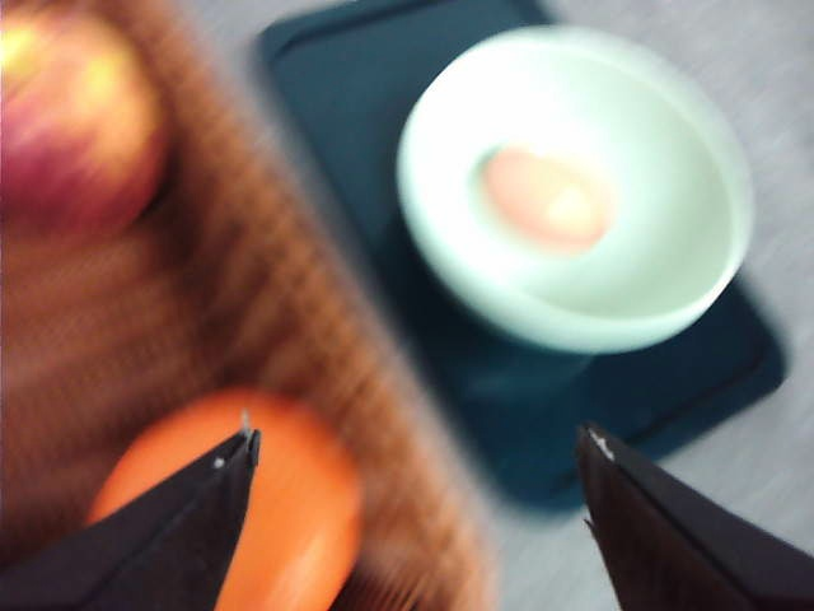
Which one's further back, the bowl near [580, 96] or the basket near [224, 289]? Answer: the bowl
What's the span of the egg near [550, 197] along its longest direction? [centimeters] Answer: 6.7 centimeters
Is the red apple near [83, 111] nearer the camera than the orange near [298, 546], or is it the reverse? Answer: the orange
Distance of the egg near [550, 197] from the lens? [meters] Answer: 0.274 meters
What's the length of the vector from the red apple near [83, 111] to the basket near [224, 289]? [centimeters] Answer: 7.7 centimeters
